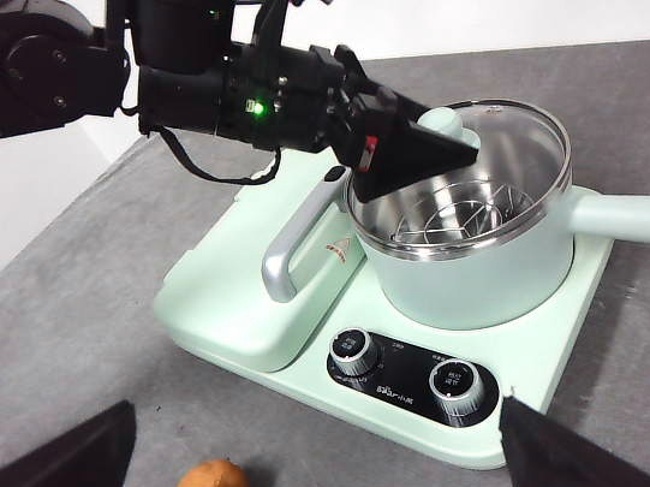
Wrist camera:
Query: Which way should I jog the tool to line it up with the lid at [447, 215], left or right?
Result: right
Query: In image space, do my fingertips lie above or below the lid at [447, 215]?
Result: below
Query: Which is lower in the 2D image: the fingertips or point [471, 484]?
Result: point [471, 484]
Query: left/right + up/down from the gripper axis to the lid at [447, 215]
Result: right by 3.9 inches, then down by 1.1 inches
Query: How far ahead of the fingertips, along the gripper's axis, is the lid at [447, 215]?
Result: about 11.9 inches
